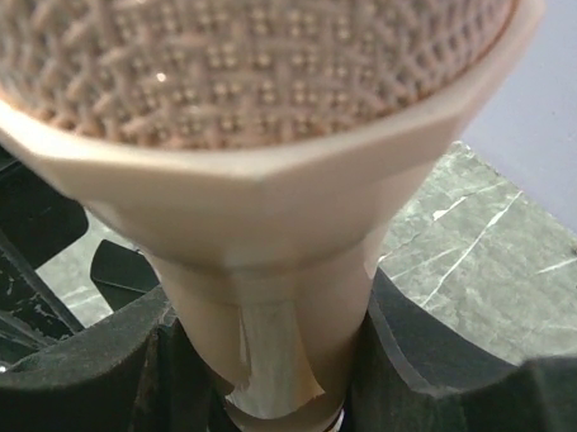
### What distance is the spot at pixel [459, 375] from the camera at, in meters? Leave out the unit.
0.071

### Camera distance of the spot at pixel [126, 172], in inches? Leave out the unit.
2.1

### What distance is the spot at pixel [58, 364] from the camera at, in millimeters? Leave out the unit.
76

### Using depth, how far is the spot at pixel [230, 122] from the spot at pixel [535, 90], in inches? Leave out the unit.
20.1

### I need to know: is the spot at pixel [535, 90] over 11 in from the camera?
yes

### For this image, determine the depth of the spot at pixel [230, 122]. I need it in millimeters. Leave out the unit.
53

